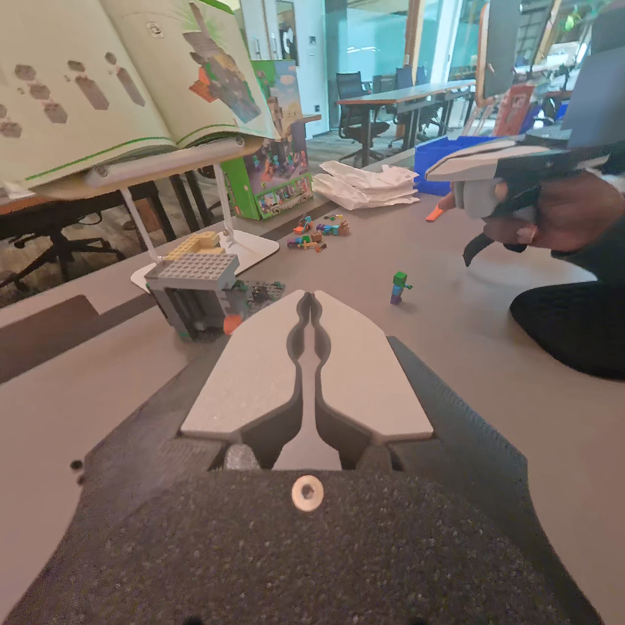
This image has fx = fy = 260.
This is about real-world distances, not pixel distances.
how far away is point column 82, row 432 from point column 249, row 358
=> 26.6 centimeters
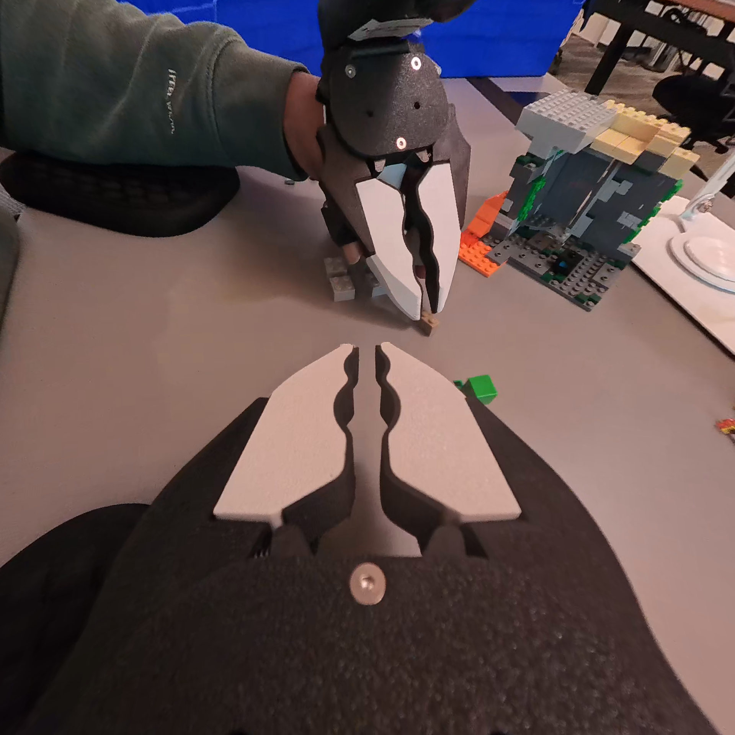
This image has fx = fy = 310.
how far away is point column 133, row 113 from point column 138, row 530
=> 29.8 centimeters
